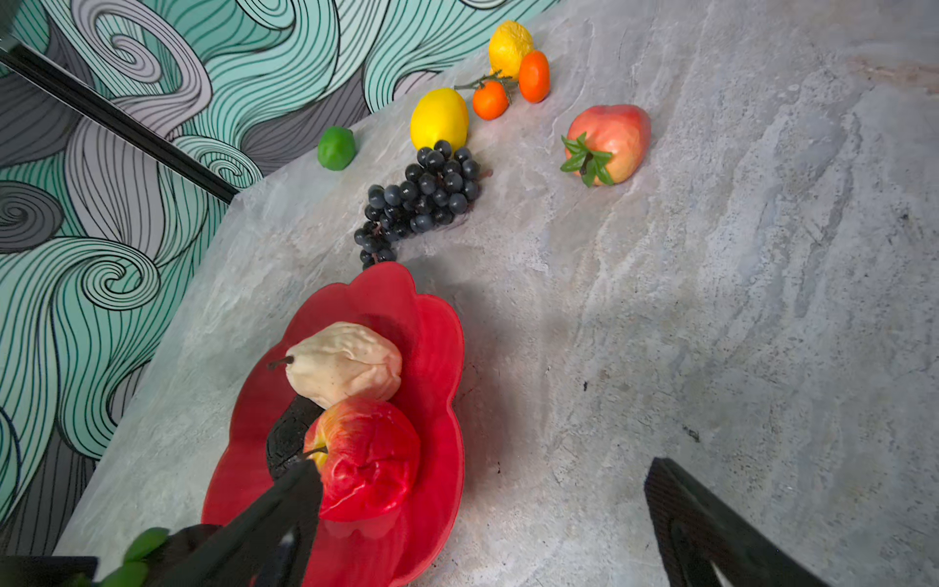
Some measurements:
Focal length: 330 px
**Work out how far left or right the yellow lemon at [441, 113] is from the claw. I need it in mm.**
My estimate is 45 millimeters to the left.

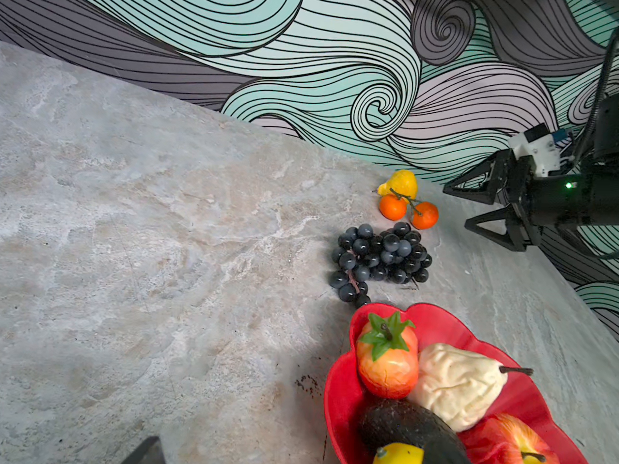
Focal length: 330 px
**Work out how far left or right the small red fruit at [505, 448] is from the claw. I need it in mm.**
My estimate is 156 millimeters to the right.

